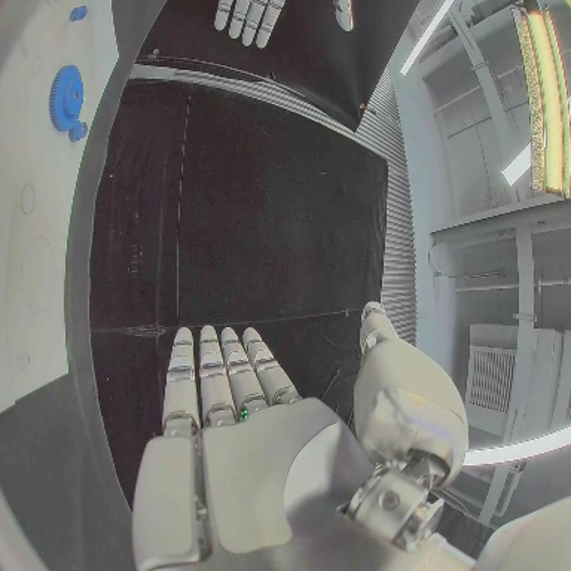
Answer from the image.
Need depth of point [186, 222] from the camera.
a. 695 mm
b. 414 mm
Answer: a
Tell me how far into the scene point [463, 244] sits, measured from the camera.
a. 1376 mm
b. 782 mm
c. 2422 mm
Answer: a
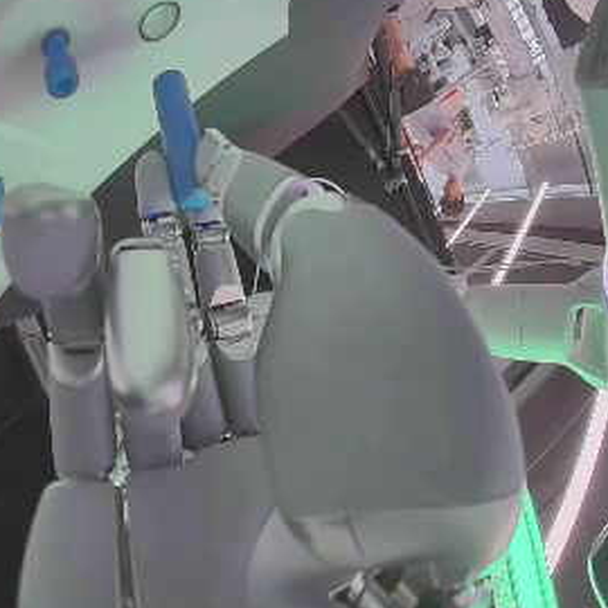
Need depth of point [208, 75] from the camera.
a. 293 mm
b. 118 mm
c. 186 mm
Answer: c
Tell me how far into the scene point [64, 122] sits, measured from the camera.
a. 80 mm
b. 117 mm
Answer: b
